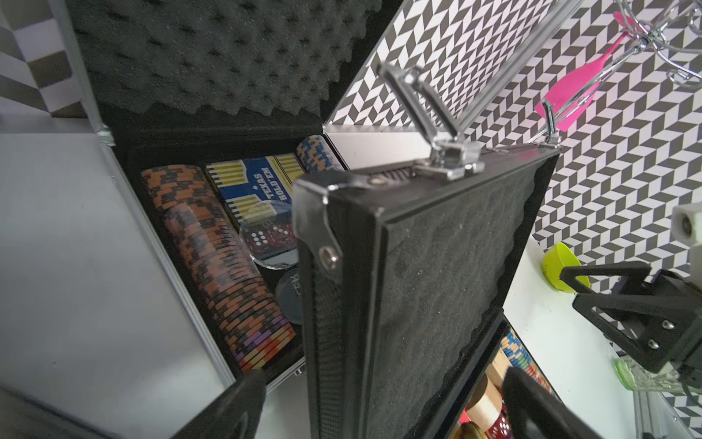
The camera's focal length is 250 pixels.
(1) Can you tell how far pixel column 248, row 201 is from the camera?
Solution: 24.7 centimetres.
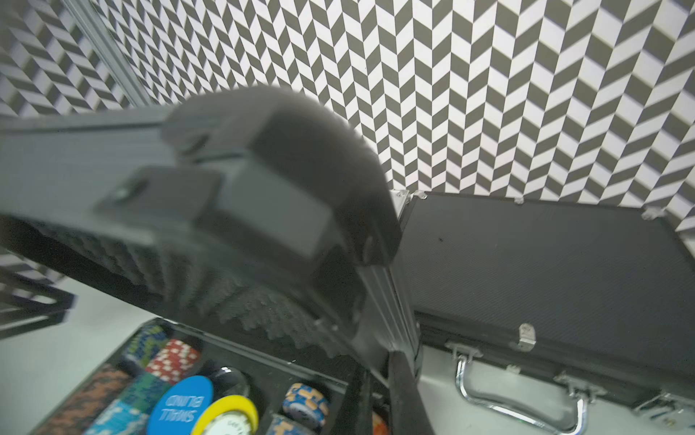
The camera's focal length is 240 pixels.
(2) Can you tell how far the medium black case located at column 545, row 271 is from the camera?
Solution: 26.3 centimetres.
